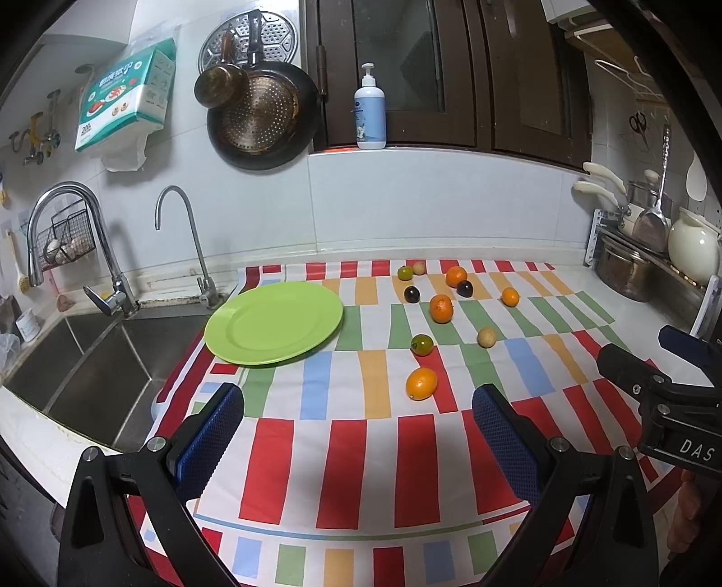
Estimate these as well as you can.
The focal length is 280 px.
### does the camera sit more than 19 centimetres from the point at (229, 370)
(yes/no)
yes

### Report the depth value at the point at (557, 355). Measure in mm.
Close to 318 millimetres.

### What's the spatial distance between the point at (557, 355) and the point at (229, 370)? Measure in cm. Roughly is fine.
Straight line: 46 centimetres.

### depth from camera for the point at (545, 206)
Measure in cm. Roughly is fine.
Somewhere near 53 centimetres.

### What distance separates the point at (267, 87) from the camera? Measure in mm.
Around 359 millimetres.

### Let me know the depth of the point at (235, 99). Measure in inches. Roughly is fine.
The point at (235, 99) sits about 14 inches away.

